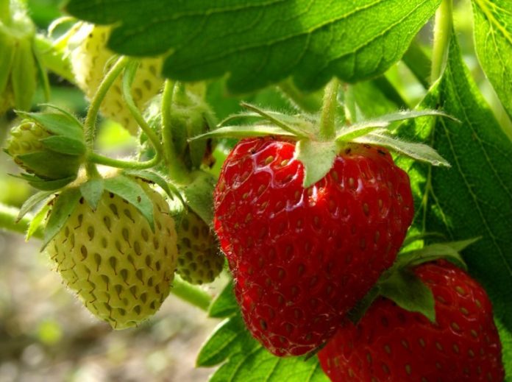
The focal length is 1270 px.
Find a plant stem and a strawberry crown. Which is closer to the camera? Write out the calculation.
Plant stem: pixel (168, 140), depth ≈ 21.9 cm
Strawberry crown: pixel (331, 137), depth ≈ 19.7 cm
Compare the depths: 19.7 < 21.9
Closer to the camera: strawberry crown
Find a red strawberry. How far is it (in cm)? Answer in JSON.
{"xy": [307, 237], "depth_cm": 19.0}
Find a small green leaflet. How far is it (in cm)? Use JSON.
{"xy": [245, 132], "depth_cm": 20.1}
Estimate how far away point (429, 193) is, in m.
0.223
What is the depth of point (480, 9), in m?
0.214
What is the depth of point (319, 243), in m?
0.190
